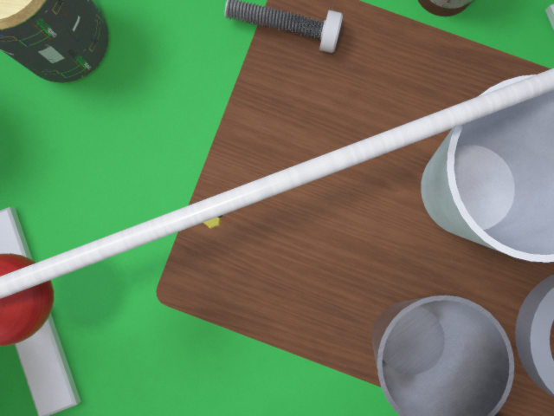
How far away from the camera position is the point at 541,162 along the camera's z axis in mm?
272

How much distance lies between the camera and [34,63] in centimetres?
37.0

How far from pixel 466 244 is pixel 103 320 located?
292 mm

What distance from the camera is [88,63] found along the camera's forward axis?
40.1cm

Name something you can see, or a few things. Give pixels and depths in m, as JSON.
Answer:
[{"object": "bolt", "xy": [287, 22], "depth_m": 0.399}]

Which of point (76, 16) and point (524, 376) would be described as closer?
point (76, 16)

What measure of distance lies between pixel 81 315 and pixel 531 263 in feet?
1.168

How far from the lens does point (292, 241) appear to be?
0.407m

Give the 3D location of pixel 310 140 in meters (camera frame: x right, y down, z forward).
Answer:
(0.027, -0.054, 0.413)

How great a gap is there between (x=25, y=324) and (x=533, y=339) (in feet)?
1.109

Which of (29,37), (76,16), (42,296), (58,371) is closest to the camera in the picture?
(42,296)

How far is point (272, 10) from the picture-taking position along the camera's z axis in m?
0.404

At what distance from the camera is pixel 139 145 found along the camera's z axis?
414 millimetres

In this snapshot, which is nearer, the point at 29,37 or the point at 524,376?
the point at 29,37

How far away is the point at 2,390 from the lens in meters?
0.400

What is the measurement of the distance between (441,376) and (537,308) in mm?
87

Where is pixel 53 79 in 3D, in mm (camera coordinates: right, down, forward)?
(-176, -101, 405)

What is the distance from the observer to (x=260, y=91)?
41.6cm
